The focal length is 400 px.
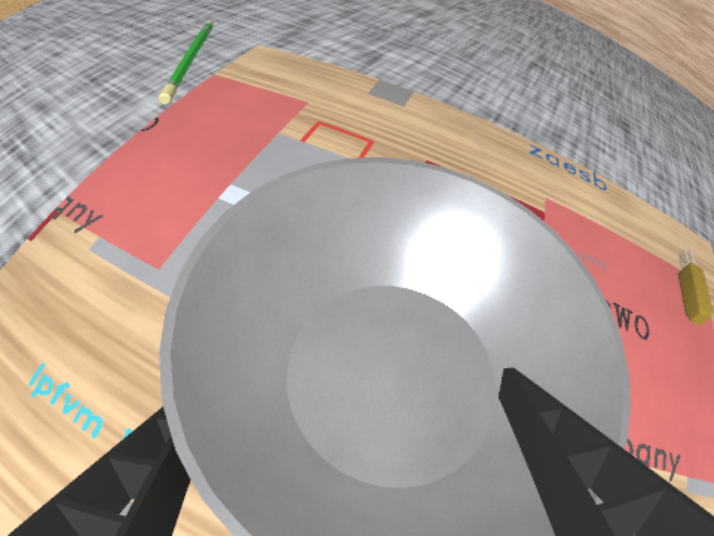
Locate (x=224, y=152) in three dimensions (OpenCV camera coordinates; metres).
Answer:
(-0.068, -0.059, 0.191)

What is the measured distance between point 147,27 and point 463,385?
0.36 metres

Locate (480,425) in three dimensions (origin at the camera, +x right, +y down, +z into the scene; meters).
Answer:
(0.043, 0.055, 0.128)

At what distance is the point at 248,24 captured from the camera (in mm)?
289

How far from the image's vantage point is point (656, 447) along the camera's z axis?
13.3cm

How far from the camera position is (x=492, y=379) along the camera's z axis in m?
0.14

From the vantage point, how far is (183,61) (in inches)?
8.92

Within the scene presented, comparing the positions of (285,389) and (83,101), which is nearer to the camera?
(285,389)

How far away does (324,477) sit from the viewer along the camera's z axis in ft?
0.35

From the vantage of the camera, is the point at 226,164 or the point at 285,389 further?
the point at 226,164

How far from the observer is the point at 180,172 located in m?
0.18

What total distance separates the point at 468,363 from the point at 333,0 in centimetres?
38.3

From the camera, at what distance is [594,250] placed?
19.6 cm

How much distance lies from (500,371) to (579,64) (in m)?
0.43

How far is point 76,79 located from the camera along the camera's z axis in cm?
21.7

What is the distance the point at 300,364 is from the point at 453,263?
0.07 metres
